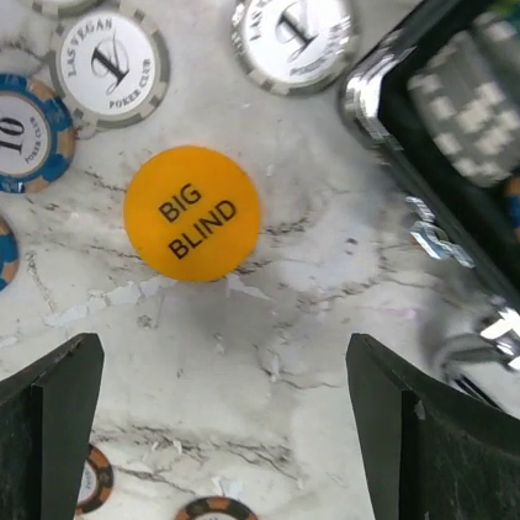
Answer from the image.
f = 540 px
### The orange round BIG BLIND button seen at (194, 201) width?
around 4.8 centimetres

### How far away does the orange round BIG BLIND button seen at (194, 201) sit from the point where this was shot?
around 18.9 centimetres

